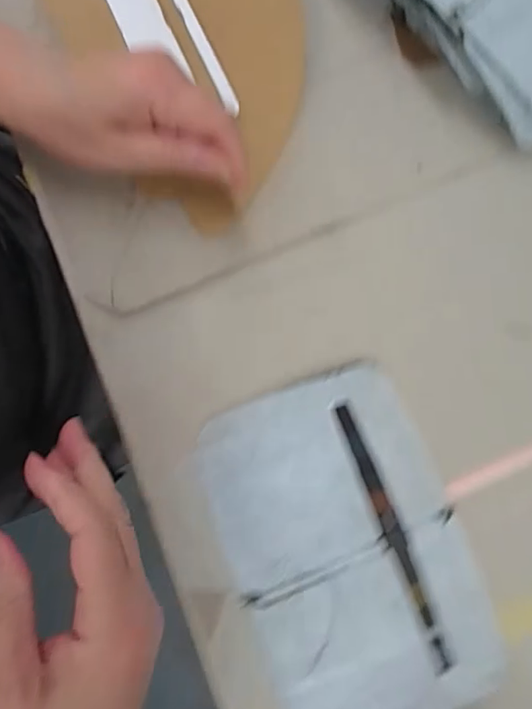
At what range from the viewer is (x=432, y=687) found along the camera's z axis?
0.35m

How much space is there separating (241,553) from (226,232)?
19.1cm

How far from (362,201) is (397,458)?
0.16 m

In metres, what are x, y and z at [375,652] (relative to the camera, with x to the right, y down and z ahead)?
(0.060, 0.162, 0.349)

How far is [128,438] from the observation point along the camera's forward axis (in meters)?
0.32

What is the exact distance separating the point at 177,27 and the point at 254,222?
0.497 ft

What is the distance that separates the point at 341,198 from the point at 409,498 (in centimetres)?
19.0

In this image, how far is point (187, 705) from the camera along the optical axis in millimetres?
1738

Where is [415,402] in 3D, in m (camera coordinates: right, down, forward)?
(0.092, 0.024, 0.346)

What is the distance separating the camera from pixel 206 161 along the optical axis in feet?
0.83

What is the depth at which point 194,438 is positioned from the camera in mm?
325

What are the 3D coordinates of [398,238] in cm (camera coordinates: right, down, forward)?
(8.7, -8.0, 34.1)

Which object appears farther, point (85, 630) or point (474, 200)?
point (474, 200)

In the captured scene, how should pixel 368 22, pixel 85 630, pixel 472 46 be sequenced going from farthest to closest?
pixel 368 22 → pixel 472 46 → pixel 85 630

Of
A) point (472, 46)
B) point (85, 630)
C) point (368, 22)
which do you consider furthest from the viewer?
point (368, 22)

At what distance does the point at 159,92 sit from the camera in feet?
0.76

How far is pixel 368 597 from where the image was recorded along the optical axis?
0.35 metres

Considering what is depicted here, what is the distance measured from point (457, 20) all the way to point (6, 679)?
392 millimetres

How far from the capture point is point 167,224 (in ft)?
1.04

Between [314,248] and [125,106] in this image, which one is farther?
[314,248]

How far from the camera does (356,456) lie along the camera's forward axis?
34.3 cm

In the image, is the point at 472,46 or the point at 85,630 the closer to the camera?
the point at 85,630

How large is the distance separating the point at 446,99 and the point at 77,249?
26.3 centimetres
